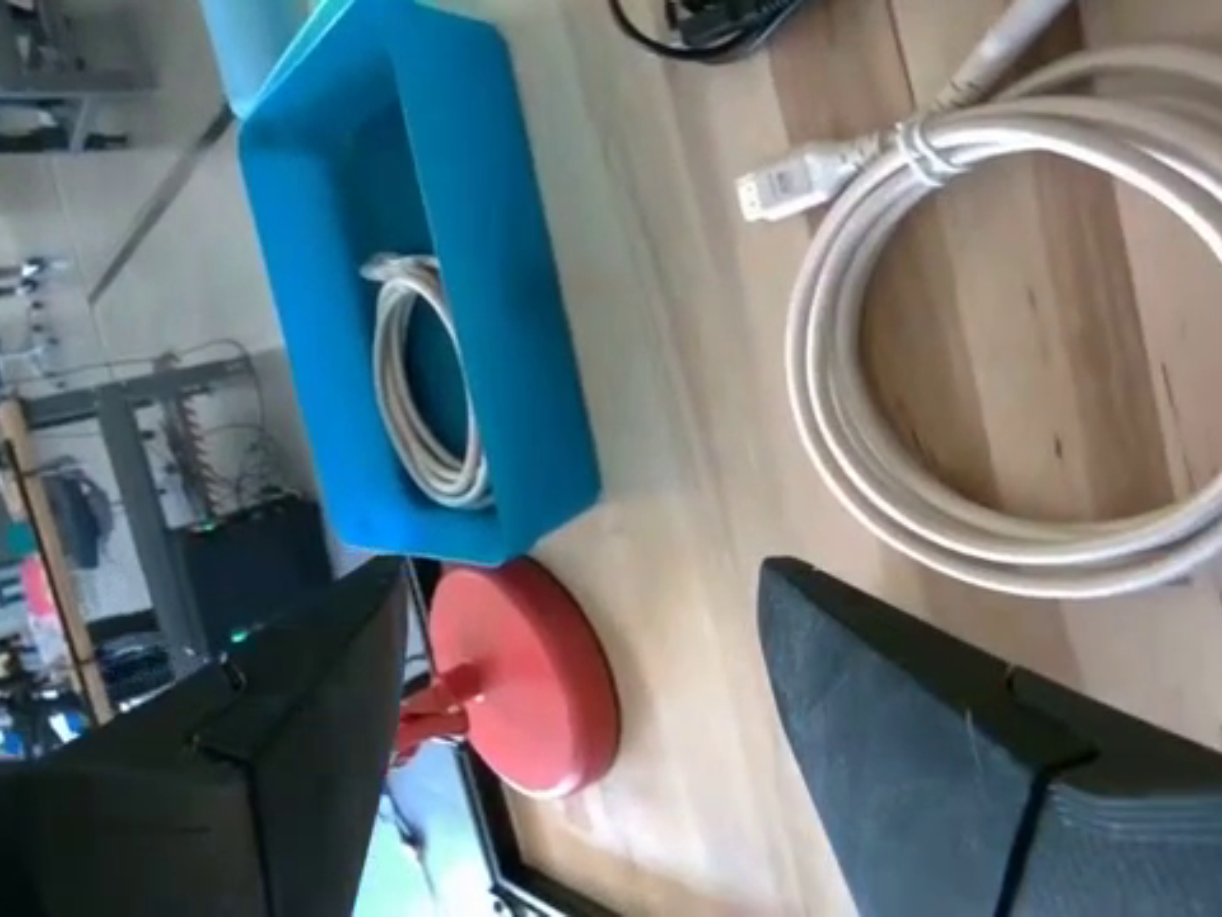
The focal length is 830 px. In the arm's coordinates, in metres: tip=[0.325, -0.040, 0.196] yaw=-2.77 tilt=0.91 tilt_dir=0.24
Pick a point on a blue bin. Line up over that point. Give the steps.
Blue bin: at (385, 143)
Going straight down, the gripper lands at: (1107, 424)
Offset right in the picture ≈ -0.366 m
Offset up in the picture ≈ 0.109 m
Picture right, in the arm's axes = (cos(yaw), sin(yaw)) = (cos(-2.77), sin(-2.77)) = (-0.932, -0.363)
Picture up, in the arm's axes = (-sin(yaw), cos(yaw)) = (0.363, -0.932)
Move = offset right * picture right + offset up * picture up = -0.366 * (-0.932, -0.363) + 0.109 * (0.363, -0.932) = (0.381, 0.031) m
Goal = tip + move = (0.325, -0.040) + (0.381, 0.031) = (0.706, -0.009) m
Distance to move = sqrt(0.381^2 + 0.031^2) = 0.382 m
Lined up to begin with (within 0.02 m)? 0.382 >= 0.02, so no
